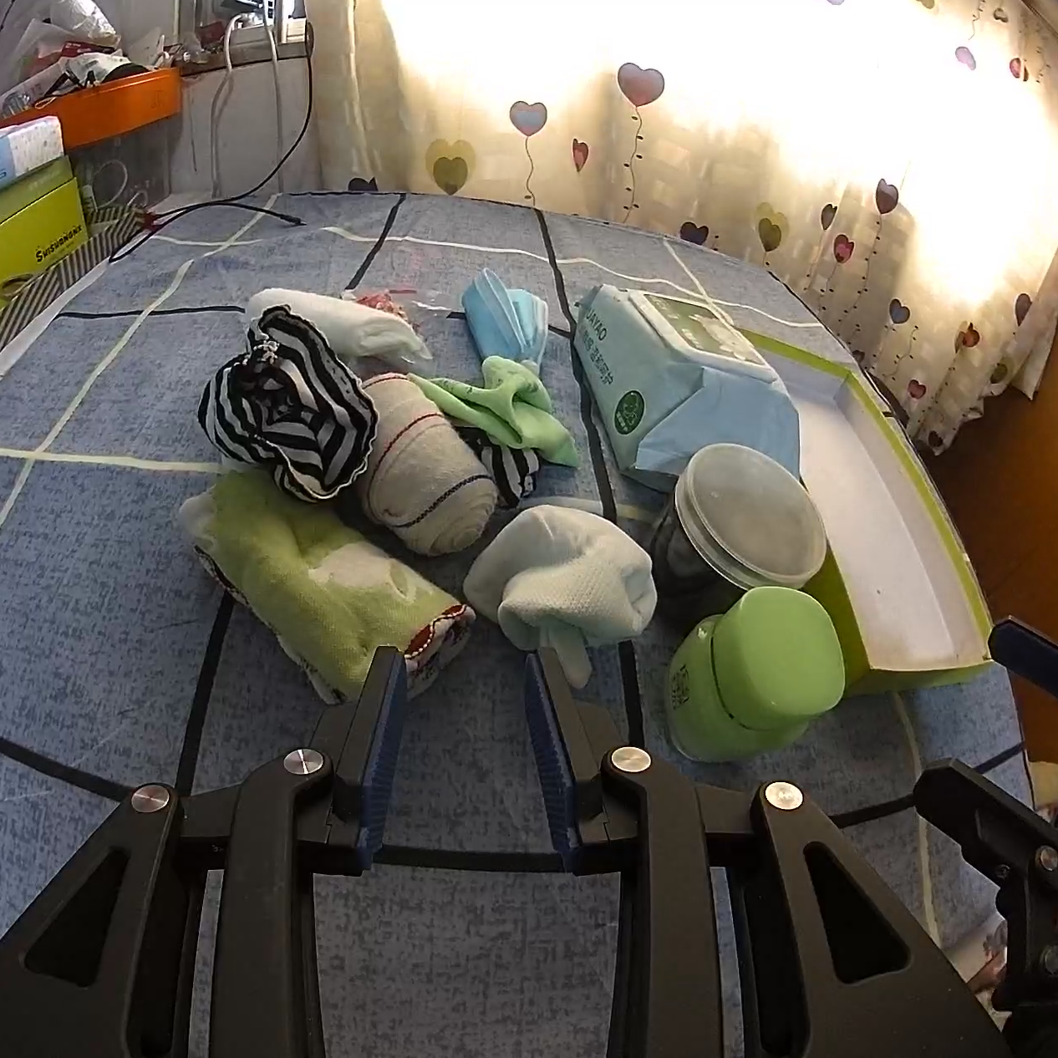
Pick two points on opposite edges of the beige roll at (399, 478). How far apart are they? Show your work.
Real size ~ 4.8 cm
Opposite edges: (362, 508), (456, 433)
Size in pixels = sqrt((456 - 362)**2 + (508 - 433)**2) = 120 px
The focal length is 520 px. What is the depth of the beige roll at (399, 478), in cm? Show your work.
Distance = focal length * real size / size in pixels = 520 * 4.8 / 120 = 20.8 cm
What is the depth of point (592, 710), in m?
0.094
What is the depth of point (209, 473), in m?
0.230
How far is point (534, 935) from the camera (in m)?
0.129
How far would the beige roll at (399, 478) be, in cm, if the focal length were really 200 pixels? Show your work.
Distance = focal length * real size / size in pixels = 200 * 4.8 / 120 = 8.0 cm
